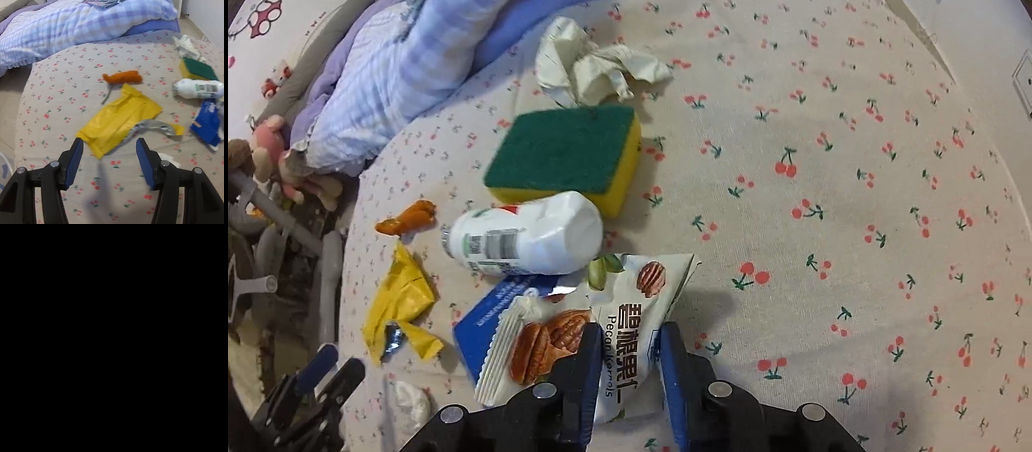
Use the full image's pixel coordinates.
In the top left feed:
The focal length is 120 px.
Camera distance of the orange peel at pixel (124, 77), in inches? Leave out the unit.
8.3
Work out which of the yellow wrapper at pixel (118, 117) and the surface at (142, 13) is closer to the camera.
yellow wrapper at pixel (118, 117)
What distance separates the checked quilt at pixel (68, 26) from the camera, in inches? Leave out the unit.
11.8
